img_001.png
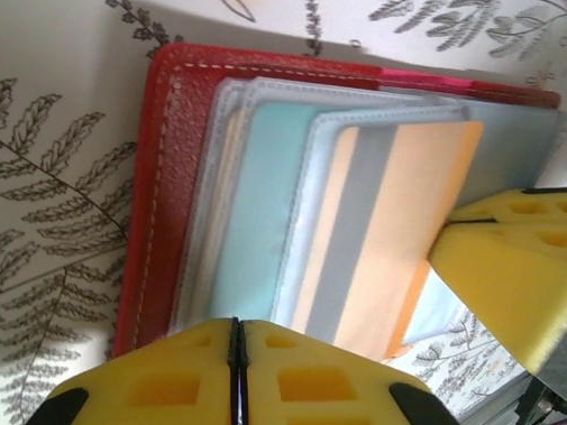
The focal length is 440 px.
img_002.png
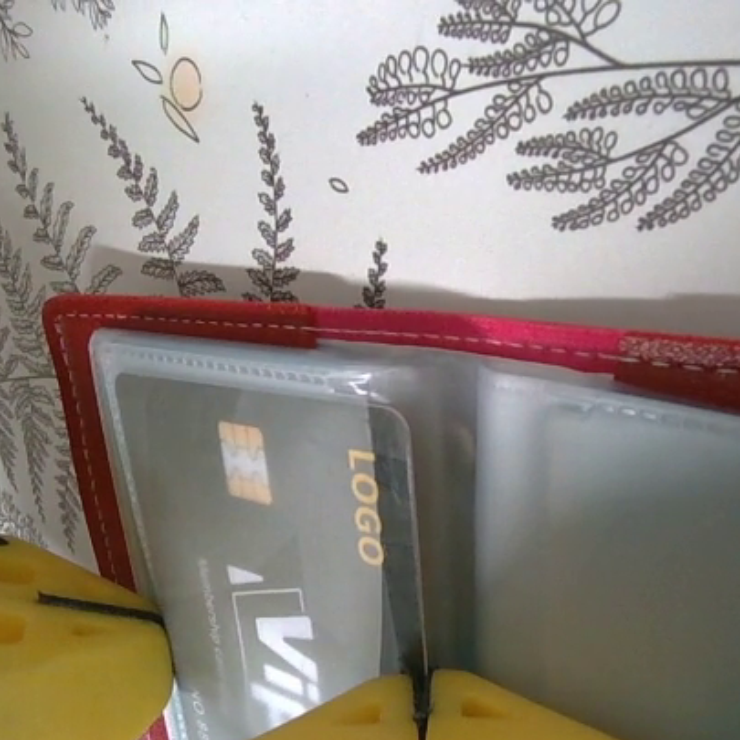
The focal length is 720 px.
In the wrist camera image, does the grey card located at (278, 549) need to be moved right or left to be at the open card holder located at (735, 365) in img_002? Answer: Right
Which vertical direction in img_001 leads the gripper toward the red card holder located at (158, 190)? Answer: Up
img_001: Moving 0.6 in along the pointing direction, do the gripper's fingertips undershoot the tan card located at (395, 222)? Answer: Yes
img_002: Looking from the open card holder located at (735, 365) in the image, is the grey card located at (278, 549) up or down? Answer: Down
